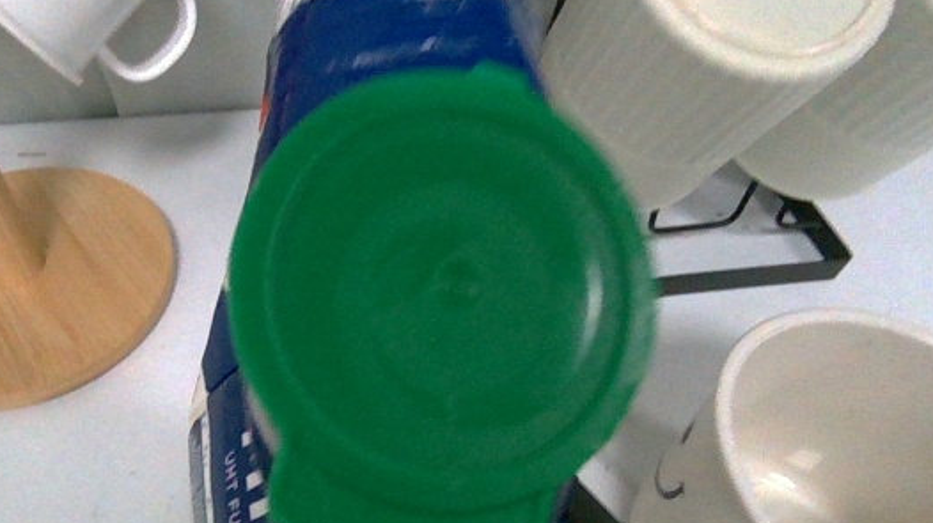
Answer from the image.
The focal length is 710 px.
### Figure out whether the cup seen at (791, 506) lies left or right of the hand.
right

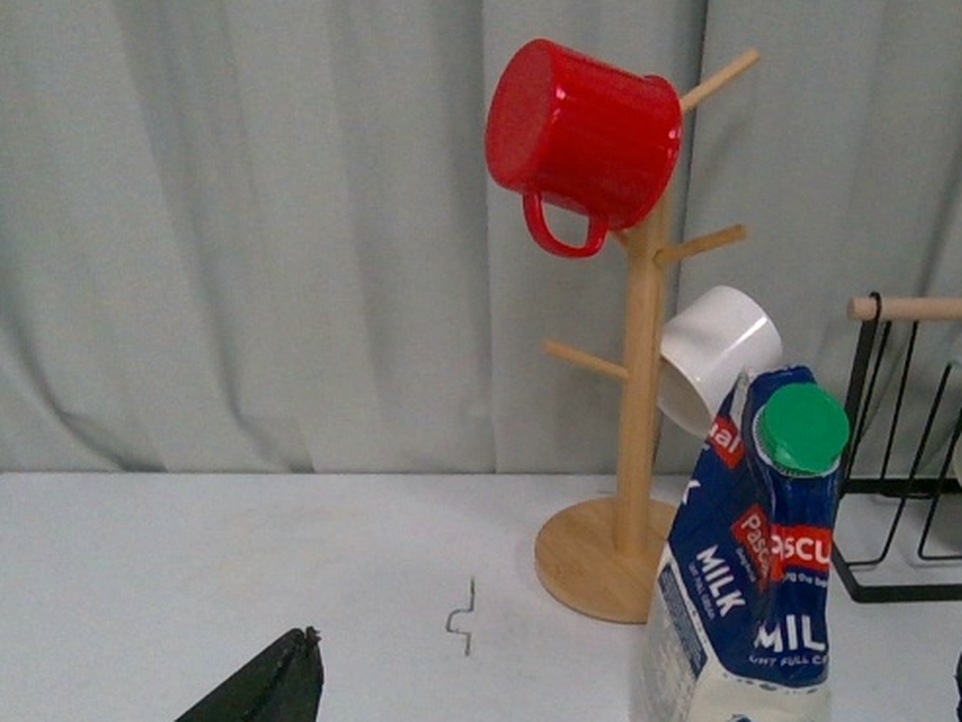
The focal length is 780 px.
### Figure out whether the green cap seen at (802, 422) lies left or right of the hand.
right

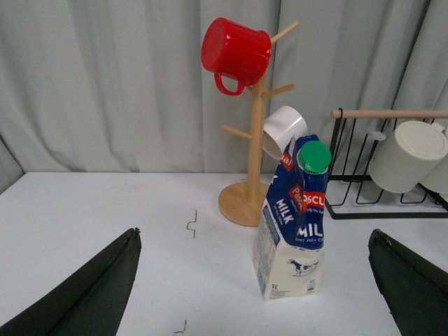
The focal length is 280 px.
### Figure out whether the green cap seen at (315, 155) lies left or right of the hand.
right

